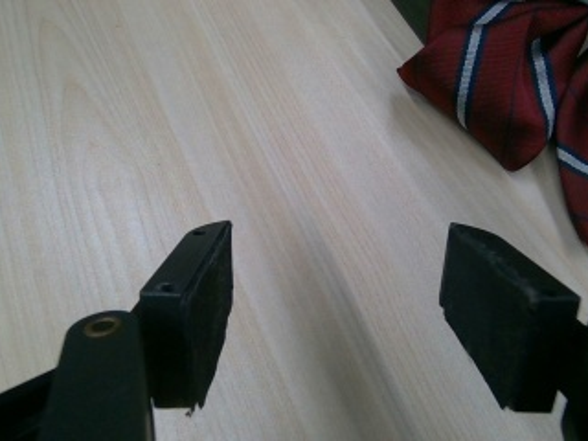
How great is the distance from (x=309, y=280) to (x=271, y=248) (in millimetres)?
20

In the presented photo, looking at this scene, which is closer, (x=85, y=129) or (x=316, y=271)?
(x=316, y=271)

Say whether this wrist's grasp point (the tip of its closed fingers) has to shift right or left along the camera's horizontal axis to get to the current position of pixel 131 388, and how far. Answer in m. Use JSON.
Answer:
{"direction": "left", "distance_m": 0.032}

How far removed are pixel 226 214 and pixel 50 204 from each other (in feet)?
0.258

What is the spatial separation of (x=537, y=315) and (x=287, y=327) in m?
0.103

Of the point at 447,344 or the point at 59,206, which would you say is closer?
the point at 447,344

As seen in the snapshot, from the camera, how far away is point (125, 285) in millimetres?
164

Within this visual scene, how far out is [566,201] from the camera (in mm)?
164

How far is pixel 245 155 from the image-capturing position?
17.8 cm

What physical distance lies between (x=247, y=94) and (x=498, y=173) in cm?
11.7

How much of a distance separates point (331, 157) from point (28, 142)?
0.140 metres

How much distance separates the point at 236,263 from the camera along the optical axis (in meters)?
0.165

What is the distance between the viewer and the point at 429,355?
151mm

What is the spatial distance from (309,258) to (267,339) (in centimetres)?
3.6

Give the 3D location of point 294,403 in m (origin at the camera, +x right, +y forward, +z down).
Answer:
(0.000, 0.149, 0.068)

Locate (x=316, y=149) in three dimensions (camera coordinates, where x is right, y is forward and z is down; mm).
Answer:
(10, 177, -31)

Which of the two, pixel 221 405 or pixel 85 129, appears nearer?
pixel 221 405

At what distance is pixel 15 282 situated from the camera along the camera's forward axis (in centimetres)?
16.7

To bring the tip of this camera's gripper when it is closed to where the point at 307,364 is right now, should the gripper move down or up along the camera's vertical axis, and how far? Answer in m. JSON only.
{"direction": "down", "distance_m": 0.049}

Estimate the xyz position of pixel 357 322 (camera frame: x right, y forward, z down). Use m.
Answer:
(0.025, 0.156, 0.040)

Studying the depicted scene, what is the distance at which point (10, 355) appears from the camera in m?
0.159

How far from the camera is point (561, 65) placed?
0.154 meters

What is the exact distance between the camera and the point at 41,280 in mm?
167

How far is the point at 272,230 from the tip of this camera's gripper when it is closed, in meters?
0.059

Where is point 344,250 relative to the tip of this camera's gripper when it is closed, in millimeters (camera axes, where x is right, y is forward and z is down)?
(11, 52, 6)
